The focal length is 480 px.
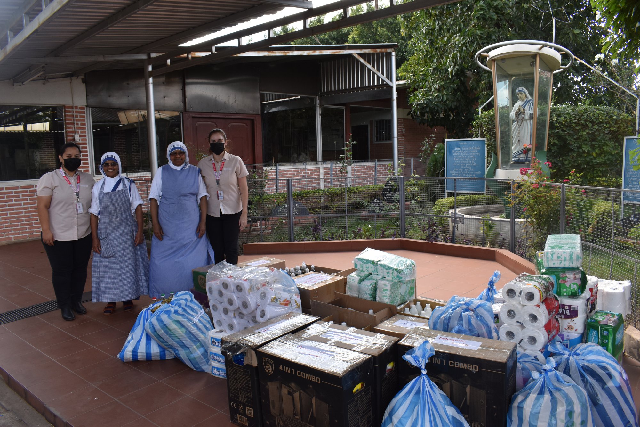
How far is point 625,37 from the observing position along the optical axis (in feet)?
8.32

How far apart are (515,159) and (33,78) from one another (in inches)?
369

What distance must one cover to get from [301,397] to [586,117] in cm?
1101

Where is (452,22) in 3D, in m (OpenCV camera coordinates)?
(3.68, -5.28, 13.34)

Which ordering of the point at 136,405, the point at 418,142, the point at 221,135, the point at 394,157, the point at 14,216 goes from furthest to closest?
the point at 418,142 → the point at 394,157 → the point at 14,216 → the point at 221,135 → the point at 136,405

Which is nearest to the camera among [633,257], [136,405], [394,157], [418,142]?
[136,405]

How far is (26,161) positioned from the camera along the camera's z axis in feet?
29.0

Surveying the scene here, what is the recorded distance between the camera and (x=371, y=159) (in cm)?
1977

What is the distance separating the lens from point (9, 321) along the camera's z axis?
4871 mm

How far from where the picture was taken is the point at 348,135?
600 inches

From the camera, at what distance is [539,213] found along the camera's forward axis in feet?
19.6

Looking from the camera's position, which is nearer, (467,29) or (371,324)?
(371,324)

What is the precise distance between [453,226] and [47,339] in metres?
5.61

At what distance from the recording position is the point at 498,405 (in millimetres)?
2314

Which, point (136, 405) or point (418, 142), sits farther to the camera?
point (418, 142)

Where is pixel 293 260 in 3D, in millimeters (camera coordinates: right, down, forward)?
(-408, 718, 7352)

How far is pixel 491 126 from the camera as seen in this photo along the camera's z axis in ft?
38.4

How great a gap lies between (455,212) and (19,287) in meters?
6.05

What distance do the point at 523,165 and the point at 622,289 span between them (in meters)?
7.25

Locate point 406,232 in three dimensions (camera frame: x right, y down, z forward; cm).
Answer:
(146, 31, 813)

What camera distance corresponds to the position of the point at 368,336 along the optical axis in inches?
110

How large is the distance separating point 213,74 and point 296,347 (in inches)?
398
